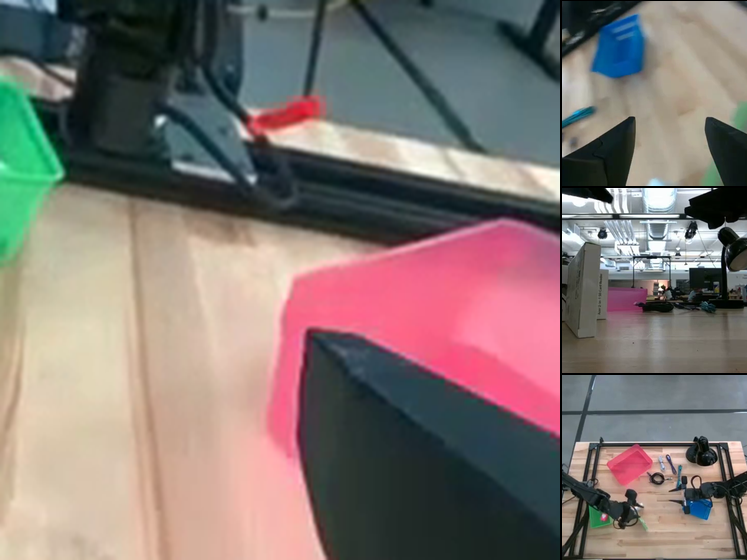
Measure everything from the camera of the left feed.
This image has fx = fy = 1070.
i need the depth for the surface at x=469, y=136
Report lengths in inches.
133.3 inches
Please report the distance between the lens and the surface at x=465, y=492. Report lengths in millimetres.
81 millimetres
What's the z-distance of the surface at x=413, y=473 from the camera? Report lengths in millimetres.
88 millimetres
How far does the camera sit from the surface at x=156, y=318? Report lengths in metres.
0.512 metres
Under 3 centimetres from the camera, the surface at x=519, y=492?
nope
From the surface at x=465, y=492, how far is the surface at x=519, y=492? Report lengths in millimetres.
5 millimetres
